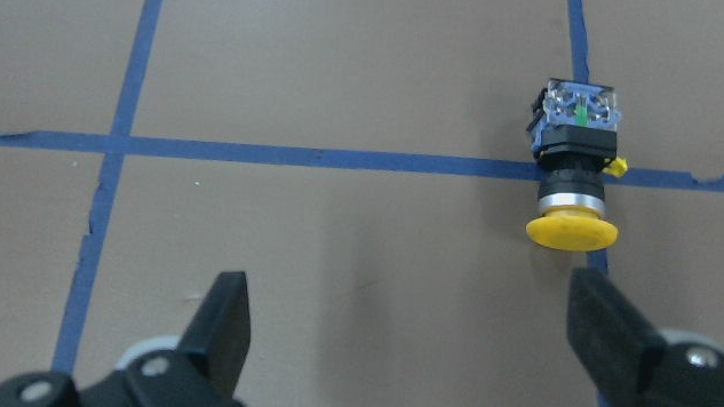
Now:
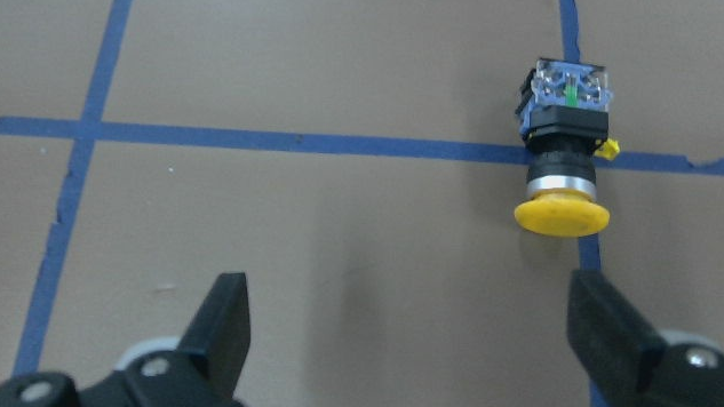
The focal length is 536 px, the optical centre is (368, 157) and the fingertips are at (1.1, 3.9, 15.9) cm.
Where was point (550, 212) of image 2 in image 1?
[561, 228]
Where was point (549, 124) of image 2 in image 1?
[560, 142]
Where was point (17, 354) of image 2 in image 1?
[53, 362]
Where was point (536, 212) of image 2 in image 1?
[548, 227]
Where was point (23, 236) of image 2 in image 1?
[57, 246]
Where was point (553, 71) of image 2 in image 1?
[563, 91]
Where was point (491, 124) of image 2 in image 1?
[503, 140]
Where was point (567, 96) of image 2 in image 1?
[578, 116]
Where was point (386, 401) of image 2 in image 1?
out of view
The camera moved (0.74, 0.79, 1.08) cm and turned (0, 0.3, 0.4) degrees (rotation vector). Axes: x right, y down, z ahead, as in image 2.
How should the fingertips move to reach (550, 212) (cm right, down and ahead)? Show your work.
Same point in image 1: (561, 228)
Lens distortion: small
Corrected for the turn = (561, 228) rotated by (0, -0.3, -0.4) degrees = (558, 227)
Disparity in y = 227 − 212 = 15 px
Pixels from centre = 227 − 157 = 70 px
Depth = (focal length × move down − pixels from centre × move ahead) / disparity = (536 × 0.79 − 70 × 1.08) / 15 = (423.44 − 75.6) / 15 = 347.84 / 15 = 23.2 cm
Right of the camera = (x − centre x) × depth / focal length = (550 − 368) × 23.2 / 536 = 7.9 cm
Down from the camera = (y − centre y) × depth / focal length = (212 − 157) × 23.2 / 536 = 2.4 cm
Offset = (right, down, depth) − fingertips = (7.9, 2.4, 23.2) − (1.1, 3.9, 15.9) = (6.8, -1.5, 7.3) cm
Would closing now pinch that exact spot? no
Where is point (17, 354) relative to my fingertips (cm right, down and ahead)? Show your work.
Same point in image 1: (53, 362)
Lens distortion: small
Corrected for the turn = (53, 362) rotated by (0, -0.3, -0.4) degrees = (51, 365)
Disparity in x = 51 − 17 = 34 px
Pixels from centre = 51 − 368 = -317 px
Depth = (focal length × move right − pixels from centre × move ahead) / disparity = (536 × 0.74 − (-317) × 1.08) / 34 = (396.64 − (-342.36)) / 34 = 739 / 34 = 21.7 cm
Right of the camera = (x − centre x) × depth / focal length = (17 − 368) × 21.7 / 536 = -14.2 cm
Down from the camera = (y − centre y) × depth / focal length = (354 − 157) × 21.7 / 536 = 8.0 cm
Offset = (right, down, depth) − fingertips = (-14.2, 8.0, 21.7) − (1.1, 3.9, 15.9) = (-15.3, 4.1, 5.8) cm
Would closing now pinch that exact spot? no
